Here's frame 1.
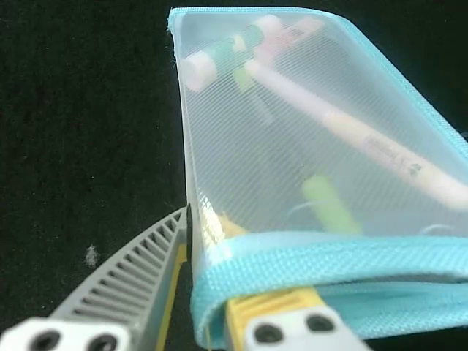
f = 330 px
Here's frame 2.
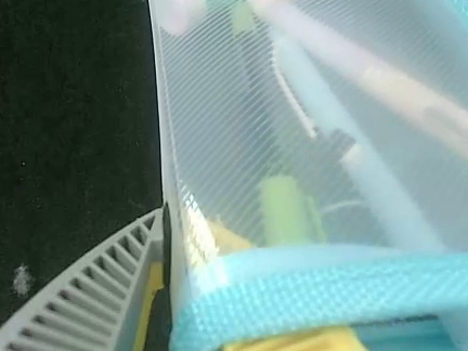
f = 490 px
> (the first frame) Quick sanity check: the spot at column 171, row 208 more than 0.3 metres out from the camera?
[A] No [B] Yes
[A]
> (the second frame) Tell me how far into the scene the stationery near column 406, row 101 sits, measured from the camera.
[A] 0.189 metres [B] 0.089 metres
[A]
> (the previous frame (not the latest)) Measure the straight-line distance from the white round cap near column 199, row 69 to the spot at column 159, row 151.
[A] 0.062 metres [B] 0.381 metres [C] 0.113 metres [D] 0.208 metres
[A]
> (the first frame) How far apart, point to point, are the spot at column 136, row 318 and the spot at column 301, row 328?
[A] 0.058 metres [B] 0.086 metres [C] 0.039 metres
[C]
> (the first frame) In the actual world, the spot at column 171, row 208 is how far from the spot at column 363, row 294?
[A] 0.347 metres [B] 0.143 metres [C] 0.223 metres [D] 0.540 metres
[B]
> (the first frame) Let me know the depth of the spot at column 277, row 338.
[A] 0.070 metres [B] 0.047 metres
[A]
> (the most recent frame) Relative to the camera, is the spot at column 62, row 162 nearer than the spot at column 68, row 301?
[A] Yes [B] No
[B]
